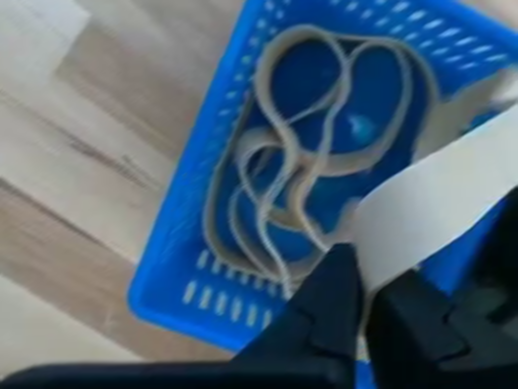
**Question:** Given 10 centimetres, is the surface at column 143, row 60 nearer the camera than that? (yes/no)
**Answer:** no

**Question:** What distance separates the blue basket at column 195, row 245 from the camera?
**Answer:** ~23.2 centimetres

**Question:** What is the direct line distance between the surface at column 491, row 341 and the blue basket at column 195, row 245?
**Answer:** ~18.3 centimetres

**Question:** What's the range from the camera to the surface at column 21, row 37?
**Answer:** ~21.8 centimetres

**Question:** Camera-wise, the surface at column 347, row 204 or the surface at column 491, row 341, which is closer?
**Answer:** the surface at column 491, row 341

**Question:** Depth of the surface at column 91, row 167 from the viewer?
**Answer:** ~23.4 centimetres

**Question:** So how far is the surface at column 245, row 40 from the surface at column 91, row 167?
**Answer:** ~11.3 centimetres

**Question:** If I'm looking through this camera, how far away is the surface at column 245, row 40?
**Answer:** ~15.8 centimetres

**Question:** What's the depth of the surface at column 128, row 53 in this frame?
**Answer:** ~21.7 centimetres

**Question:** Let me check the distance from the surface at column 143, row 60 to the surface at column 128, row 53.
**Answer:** ~0.7 centimetres

